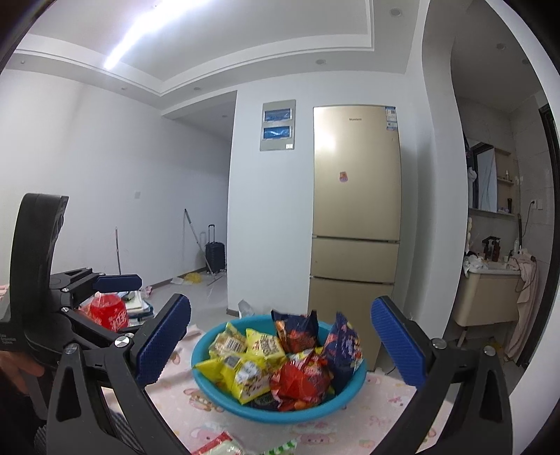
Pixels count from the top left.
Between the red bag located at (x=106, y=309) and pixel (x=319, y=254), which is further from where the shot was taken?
pixel (x=319, y=254)
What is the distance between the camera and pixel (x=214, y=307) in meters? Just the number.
2.26
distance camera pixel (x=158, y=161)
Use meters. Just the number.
2.43
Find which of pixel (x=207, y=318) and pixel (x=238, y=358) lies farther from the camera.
pixel (x=207, y=318)
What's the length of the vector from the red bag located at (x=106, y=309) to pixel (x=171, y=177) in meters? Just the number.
2.79
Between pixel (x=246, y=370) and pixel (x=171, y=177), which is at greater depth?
pixel (x=171, y=177)
